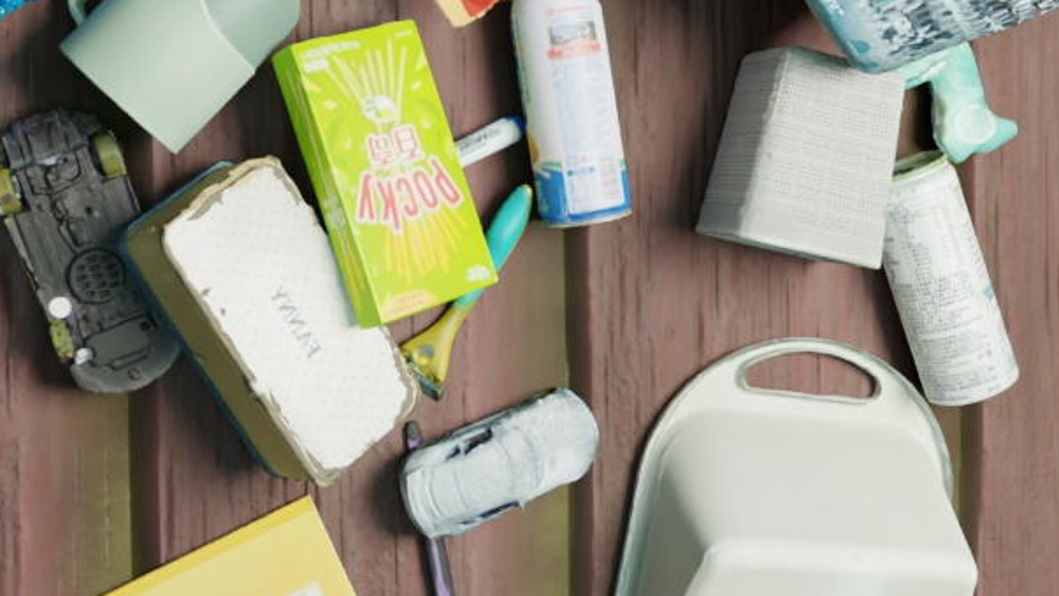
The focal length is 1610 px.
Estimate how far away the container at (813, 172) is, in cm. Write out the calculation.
Edges: (830, 54), (788, 254)
Actual size ≈ 11.9 cm
Size in the image = √((830 − 788)² + (254 − 54)²) = 204 px
Depth = focal length × actual size ÷ size in the image = 1610 × 11.9 ÷ 204 = 93.9 cm
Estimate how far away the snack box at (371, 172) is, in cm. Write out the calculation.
Edges: (342, 32), (433, 309)
Actual size ≈ 15.9 cm
Size in the image = √((433 − 342)² + (309 − 32)²) = 292 px
Depth = focal length × actual size ÷ size in the image = 1610 × 15.9 ÷ 292 = 87.7 cm
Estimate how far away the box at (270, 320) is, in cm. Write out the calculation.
Edges: (187, 183), (364, 455)
Actual size ≈ 17.4 cm
Size in the image = √((364 − 187)² + (455 − 183)²) = 325 px
Depth = focal length × actual size ÷ size in the image = 1610 × 17.4 ÷ 325 = 86.2 cm
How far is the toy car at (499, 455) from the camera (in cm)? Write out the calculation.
Edges: (404, 507), (595, 420)
Actual size ≈ 12.1 cm
Size in the image = √((595 − 404)² + (507 − 420)²) = 210 px
Depth = focal length × actual size ÷ size in the image = 1610 × 12.1 ÷ 210 = 92.8 cm
